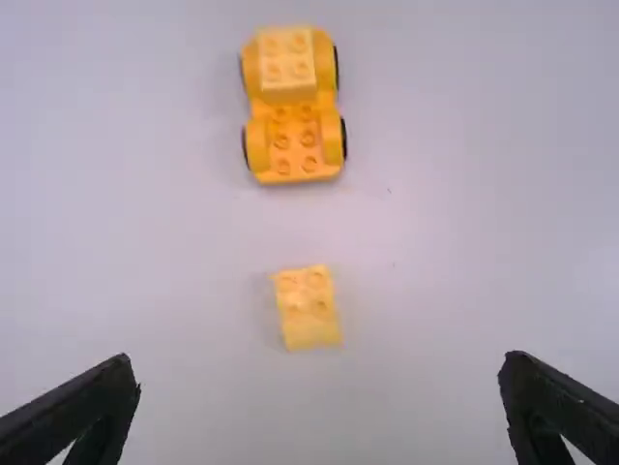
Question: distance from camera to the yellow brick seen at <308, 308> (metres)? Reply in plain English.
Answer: Seen from the camera, the yellow brick seen at <308, 308> lies at a depth of 0.212 metres.

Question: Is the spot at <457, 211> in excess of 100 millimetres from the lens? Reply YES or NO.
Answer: YES.

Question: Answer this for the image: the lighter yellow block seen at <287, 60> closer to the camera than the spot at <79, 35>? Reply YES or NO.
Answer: YES.

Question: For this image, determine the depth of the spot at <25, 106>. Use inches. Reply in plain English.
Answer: The distance from the camera to the spot at <25, 106> is 10.3 inches.

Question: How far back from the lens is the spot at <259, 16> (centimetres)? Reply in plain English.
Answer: From where the picture was taken, the spot at <259, 16> is about 26.4 centimetres away.

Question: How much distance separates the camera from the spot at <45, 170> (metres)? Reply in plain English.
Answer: The spot at <45, 170> has a depth from the camera of 0.253 metres.

